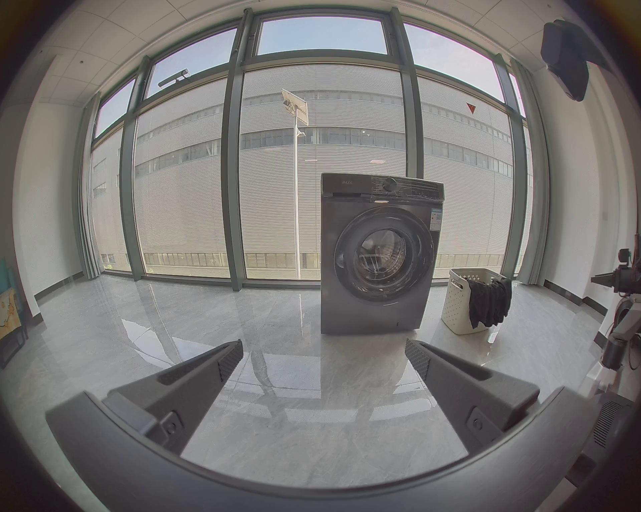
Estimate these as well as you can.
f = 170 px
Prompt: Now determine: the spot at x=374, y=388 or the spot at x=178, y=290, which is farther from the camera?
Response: the spot at x=178, y=290

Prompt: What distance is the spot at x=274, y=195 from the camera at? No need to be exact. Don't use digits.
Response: four feet

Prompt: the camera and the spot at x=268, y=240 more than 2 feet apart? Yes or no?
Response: yes

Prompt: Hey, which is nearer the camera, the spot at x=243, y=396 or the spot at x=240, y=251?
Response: the spot at x=243, y=396

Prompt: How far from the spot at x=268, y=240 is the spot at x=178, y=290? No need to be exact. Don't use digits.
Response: three feet

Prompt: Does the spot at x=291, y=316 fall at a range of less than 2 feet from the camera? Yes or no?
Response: no

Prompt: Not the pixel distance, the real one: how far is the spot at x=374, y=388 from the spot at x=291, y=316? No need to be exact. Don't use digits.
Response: two feet

